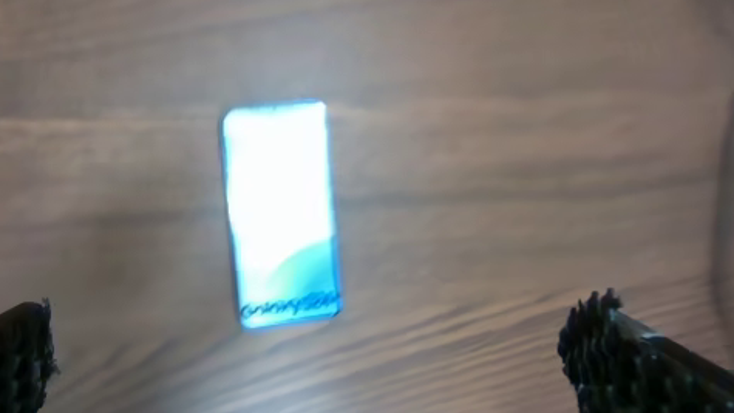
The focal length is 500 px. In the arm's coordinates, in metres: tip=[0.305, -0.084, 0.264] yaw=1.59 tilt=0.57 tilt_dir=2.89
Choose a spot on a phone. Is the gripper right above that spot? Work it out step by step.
Phone: at (274, 135)
Where the gripper would land: (229, 232)
Offset right in the picture: about 0.031 m
Offset up in the picture: about 0.072 m
Picture right, in the arm's axes = (cos(yaw), sin(yaw)) = (cos(1.59), sin(1.59)) = (-0.019, 1.000)
Picture up, in the arm's axes = (-sin(yaw), cos(yaw)) = (-1.000, -0.019)
Move = offset right * picture right + offset up * picture up = 0.031 * (-0.019, 1.000) + 0.072 * (-1.000, -0.019) = (-0.073, 0.030) m
Goal = tip + move = (0.305, -0.084) + (-0.073, 0.030) = (0.232, -0.054) m
Length of the move = sqrt((-0.073)^2 + 0.030^2) = 0.079 m
Lined up (within 0.02 m)? 0.079 >= 0.02, so no
